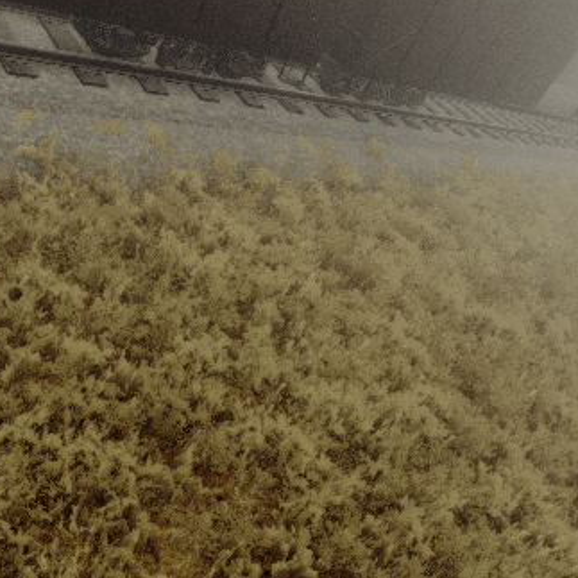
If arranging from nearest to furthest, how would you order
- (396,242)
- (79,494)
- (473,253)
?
(79,494)
(396,242)
(473,253)

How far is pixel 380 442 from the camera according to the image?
6293 millimetres

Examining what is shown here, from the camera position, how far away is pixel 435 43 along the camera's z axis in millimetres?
11492

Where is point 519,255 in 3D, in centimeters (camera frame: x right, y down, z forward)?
(502, -77, 1240)

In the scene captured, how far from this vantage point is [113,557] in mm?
4408

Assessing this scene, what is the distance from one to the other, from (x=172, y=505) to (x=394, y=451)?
2498 mm

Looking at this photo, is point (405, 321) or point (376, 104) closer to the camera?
point (405, 321)

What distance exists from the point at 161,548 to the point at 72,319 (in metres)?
2.46

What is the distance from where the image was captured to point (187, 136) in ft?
29.1

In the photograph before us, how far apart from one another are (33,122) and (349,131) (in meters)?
6.66

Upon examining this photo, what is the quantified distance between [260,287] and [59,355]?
2.62m

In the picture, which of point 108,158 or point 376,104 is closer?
point 108,158

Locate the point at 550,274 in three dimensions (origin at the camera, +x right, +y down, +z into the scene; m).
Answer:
(5.06, -0.31, 11.06)

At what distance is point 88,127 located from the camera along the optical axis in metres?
7.81

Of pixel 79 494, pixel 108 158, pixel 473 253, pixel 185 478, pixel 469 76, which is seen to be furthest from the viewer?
pixel 469 76

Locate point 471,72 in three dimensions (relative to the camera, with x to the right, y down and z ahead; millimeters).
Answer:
(4211, -5027, 12974)

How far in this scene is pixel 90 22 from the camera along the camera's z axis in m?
8.16

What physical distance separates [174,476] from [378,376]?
3025 mm

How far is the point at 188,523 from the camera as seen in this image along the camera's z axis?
4.81 meters

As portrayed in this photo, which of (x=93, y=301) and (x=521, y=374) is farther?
(x=521, y=374)

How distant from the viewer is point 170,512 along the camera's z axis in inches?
194

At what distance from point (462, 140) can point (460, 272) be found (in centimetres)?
641

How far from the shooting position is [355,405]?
6294 millimetres
